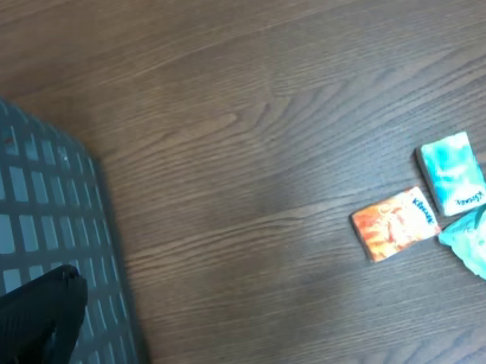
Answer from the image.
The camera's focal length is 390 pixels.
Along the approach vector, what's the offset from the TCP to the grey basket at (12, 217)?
138 mm
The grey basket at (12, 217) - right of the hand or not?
No
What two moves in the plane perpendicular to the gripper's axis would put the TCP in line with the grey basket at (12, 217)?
Left by 185 mm; down by 80 mm
